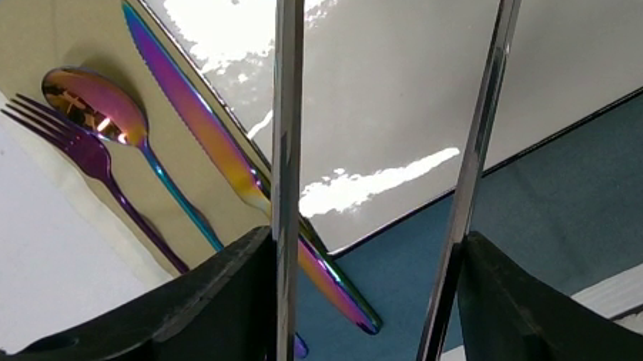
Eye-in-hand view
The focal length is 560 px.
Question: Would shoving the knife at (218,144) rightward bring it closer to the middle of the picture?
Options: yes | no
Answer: yes

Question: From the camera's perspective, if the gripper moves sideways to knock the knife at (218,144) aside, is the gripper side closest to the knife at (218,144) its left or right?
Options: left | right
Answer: left

